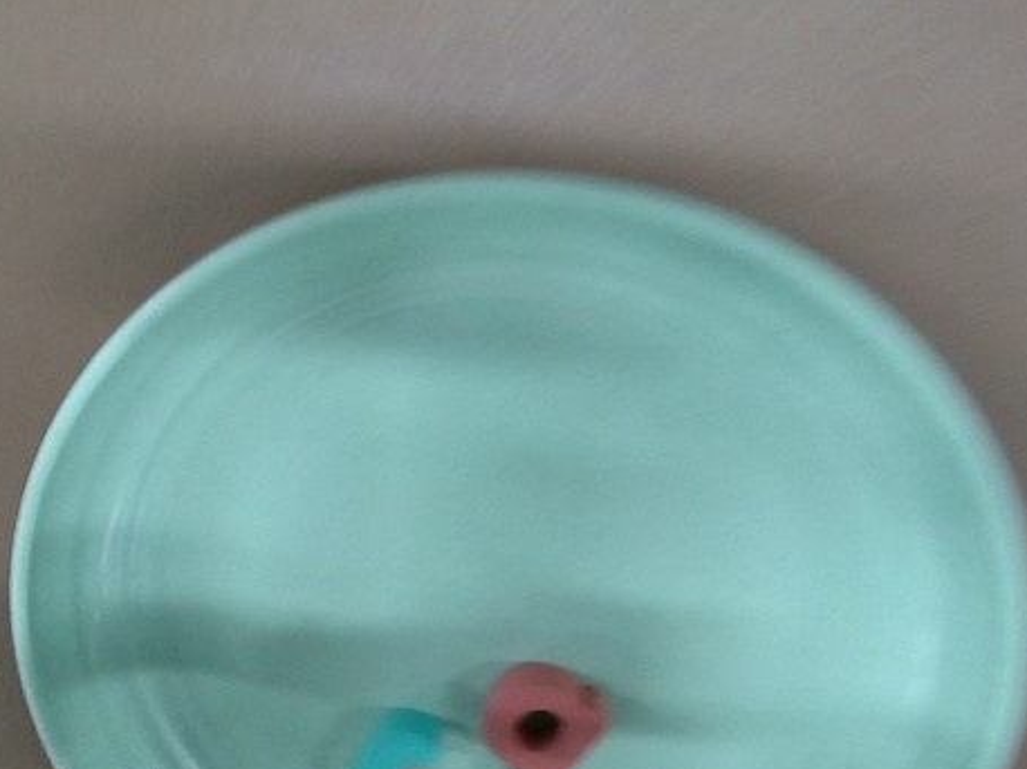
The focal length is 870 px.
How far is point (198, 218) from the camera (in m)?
0.17
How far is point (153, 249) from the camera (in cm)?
16.8
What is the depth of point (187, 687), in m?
0.20
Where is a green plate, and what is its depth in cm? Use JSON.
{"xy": [442, 433], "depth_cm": 17.2}
